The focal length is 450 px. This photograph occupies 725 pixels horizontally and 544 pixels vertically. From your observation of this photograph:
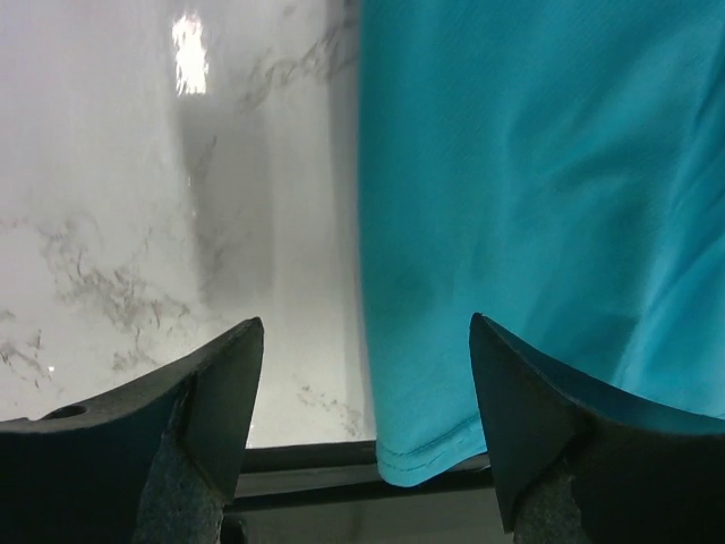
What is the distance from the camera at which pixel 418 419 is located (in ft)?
0.580

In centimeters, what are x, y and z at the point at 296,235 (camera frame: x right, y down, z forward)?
(-2.4, -1.3, 14.9)

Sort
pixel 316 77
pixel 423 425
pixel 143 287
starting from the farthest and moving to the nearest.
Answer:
pixel 423 425 > pixel 143 287 > pixel 316 77

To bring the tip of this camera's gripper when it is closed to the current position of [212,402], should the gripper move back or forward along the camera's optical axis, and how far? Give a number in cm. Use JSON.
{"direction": "back", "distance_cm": 4.9}

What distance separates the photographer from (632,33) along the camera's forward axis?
129mm

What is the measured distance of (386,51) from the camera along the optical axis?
122 mm

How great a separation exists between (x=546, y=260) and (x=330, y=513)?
0.520ft

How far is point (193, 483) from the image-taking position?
0.090 metres

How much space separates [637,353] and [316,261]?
128 millimetres

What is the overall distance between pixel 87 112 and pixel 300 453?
0.154 m

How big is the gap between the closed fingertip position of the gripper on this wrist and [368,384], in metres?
0.042

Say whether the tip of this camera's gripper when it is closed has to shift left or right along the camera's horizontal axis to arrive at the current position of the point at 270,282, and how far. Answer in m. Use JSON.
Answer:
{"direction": "left", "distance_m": 0.033}

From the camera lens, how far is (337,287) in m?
0.161

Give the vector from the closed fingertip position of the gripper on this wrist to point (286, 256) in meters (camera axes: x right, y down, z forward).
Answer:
(-0.027, -0.024, 0.003)

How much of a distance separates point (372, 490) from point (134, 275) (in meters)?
0.150

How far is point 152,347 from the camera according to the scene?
16.1cm

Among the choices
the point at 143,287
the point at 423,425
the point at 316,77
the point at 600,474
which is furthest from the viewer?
the point at 423,425

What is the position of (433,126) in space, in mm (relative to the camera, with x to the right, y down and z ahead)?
(19, -44, 134)

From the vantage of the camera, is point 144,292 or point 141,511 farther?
point 144,292

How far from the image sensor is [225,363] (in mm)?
110

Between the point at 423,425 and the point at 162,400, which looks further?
the point at 423,425

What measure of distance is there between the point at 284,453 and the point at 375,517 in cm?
6.5

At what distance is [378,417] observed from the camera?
0.176 metres

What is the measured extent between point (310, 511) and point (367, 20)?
209 mm

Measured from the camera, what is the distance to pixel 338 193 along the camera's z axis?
144 mm

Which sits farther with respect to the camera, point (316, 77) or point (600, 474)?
point (316, 77)

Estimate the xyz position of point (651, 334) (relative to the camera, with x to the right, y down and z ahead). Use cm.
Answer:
(11.6, 2.5, 18.1)
